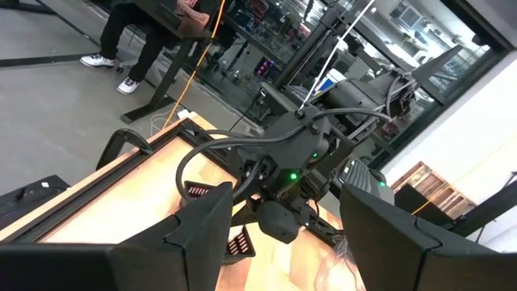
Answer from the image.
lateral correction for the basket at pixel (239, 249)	left
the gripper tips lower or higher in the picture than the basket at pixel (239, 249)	higher
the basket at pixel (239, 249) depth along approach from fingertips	259 mm
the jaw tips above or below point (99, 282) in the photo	above
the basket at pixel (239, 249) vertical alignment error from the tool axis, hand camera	down: 256 mm
